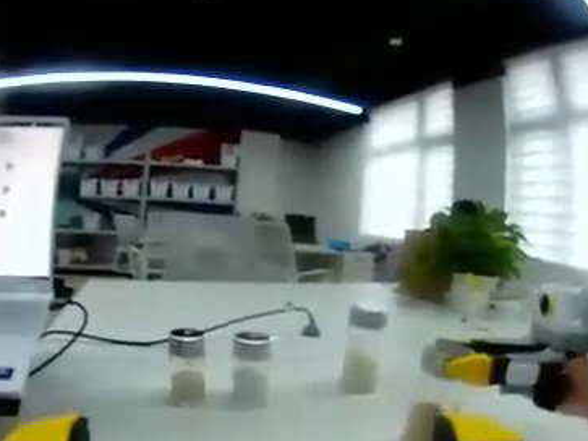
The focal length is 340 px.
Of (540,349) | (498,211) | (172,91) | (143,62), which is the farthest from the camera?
(172,91)

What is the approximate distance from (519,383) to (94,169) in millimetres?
5474

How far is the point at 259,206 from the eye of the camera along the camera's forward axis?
5303 millimetres

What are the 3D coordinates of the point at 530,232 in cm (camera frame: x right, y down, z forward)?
(190.8, 1.7, 224.9)

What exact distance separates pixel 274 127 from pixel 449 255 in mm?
4861

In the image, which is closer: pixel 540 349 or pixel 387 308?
pixel 540 349

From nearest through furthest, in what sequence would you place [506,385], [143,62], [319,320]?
[506,385], [319,320], [143,62]

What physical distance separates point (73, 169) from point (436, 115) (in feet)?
16.311

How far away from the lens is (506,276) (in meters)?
0.978

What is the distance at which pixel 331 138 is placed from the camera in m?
5.407

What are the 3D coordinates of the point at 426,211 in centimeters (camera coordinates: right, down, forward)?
(142.0, -12.9, 344.1)

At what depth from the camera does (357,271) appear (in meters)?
3.393

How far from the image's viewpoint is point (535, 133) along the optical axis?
2224mm

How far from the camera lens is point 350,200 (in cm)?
481.2

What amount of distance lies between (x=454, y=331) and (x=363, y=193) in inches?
151.85

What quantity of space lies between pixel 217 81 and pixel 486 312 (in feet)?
11.407

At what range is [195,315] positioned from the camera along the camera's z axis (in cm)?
75.9

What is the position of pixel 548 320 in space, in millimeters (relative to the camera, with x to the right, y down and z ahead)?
(274, 91, 274)

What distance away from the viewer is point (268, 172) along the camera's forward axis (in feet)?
17.717

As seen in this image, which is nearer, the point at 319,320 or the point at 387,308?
the point at 319,320

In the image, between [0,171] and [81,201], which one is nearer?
[0,171]

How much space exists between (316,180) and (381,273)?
237.4 cm

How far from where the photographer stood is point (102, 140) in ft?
15.149
